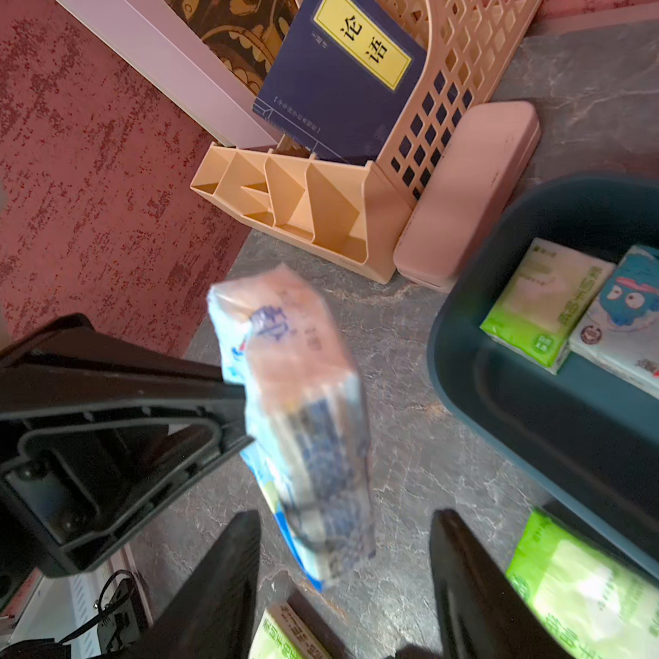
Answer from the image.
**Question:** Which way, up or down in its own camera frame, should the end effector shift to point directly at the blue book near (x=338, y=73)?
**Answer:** Up

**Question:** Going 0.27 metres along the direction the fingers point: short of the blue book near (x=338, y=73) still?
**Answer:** Yes

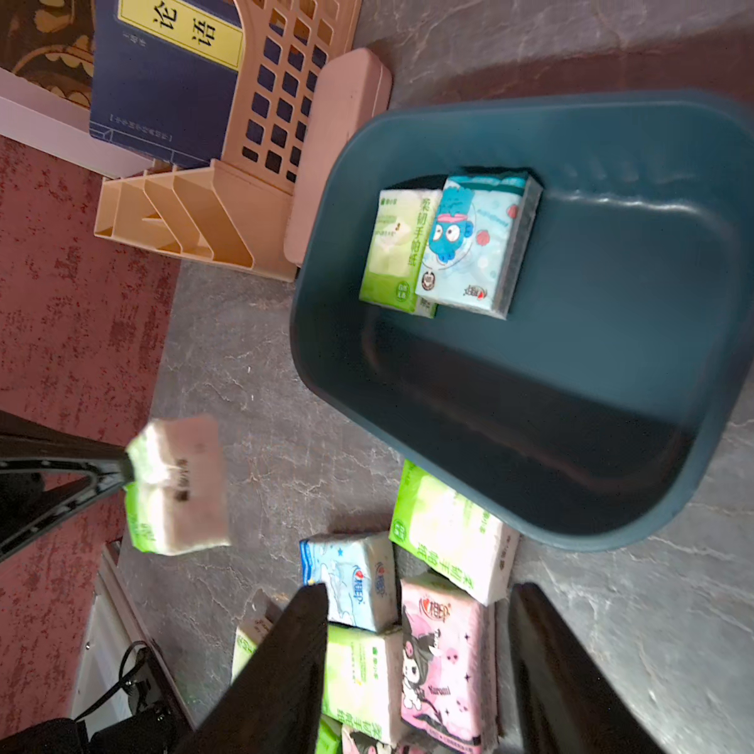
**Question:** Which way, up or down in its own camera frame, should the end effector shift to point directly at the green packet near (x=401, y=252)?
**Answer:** Up

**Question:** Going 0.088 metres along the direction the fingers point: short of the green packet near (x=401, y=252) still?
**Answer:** Yes

